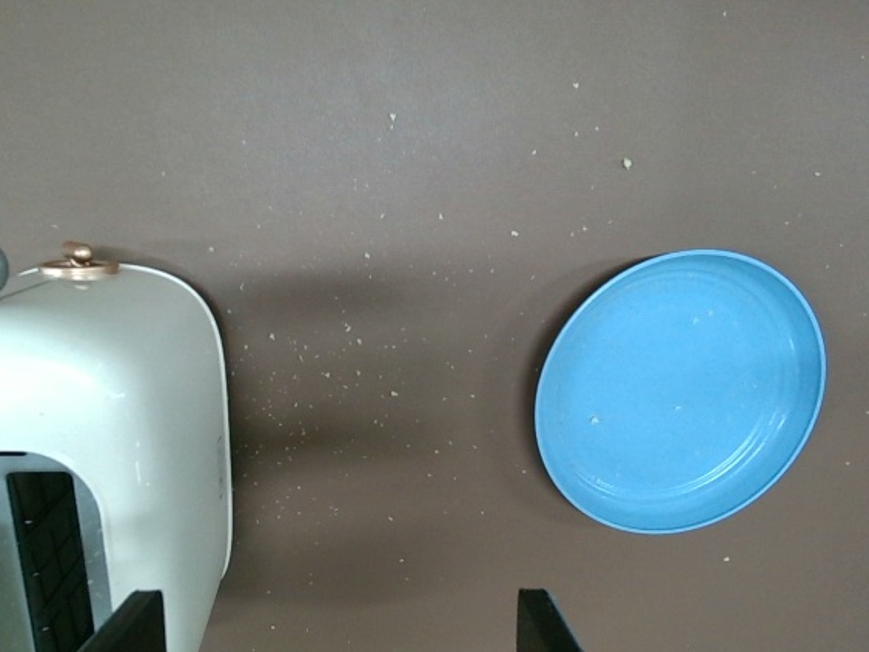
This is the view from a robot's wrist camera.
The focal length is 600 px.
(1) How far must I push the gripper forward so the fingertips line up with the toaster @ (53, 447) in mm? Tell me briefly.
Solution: Around 60 mm forward.
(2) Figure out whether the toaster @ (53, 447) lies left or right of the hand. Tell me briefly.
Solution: Left, judging by the image.
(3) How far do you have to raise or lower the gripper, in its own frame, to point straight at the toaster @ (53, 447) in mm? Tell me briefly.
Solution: The toaster @ (53, 447) is 30 mm up.
